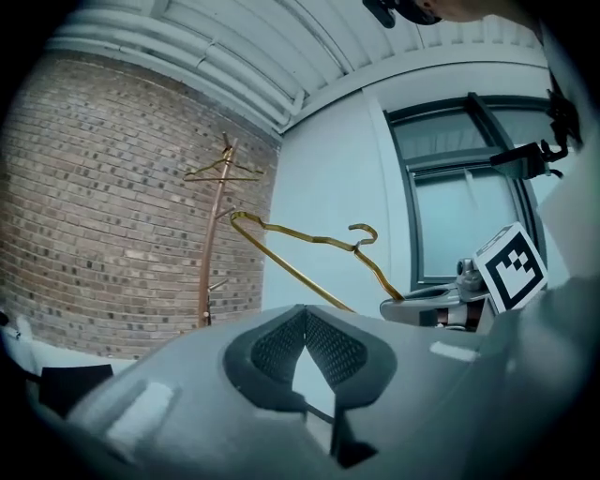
the surface at column 263, row 217 depth (from camera) ... 1260 mm
camera range to the surface at column 239, row 315 ... 1015 mm
camera depth of the surface at column 350, row 112 ... 889 mm
lens-to-surface at column 195, row 227 distance ... 826 mm
